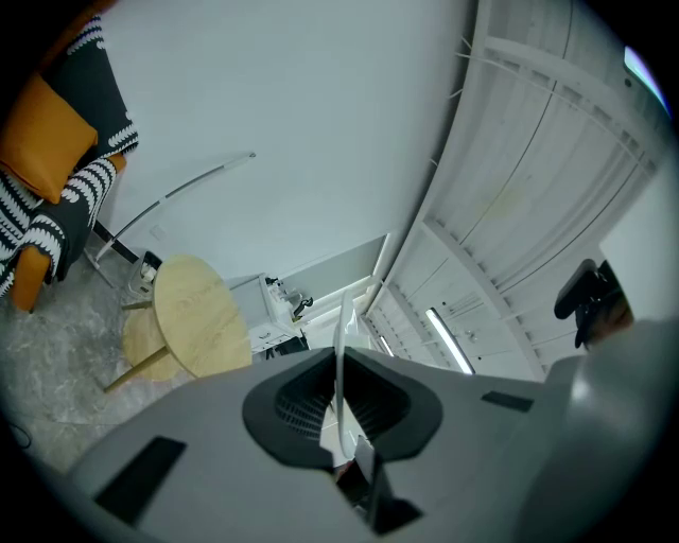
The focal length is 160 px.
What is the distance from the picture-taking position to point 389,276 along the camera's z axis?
10.125 ft

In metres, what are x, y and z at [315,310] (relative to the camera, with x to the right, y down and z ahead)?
(-0.493, 0.791, 3.212)

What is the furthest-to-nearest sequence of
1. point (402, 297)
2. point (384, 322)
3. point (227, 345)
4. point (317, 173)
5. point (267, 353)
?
1. point (384, 322)
2. point (402, 297)
3. point (267, 353)
4. point (317, 173)
5. point (227, 345)

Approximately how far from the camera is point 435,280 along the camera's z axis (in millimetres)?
2226

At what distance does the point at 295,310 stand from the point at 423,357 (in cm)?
320.9

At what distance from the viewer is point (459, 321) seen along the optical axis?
79.51 inches

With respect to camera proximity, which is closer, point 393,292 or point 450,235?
point 450,235

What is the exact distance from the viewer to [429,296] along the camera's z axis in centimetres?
249.3

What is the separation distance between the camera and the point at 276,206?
3.323ft

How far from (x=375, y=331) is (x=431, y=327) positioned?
8.728ft

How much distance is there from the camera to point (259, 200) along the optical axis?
0.917m

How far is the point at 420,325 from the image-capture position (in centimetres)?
297.3

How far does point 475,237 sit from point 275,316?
216.8 cm

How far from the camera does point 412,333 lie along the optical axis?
11.245ft

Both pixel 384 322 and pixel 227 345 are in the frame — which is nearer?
pixel 227 345

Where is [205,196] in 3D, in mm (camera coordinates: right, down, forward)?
(-766, -430, 702)

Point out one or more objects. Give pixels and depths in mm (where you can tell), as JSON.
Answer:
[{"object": "table", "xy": [195, 315], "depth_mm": 451}, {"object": "plate", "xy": [343, 340]}]

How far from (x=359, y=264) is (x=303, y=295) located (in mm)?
1076
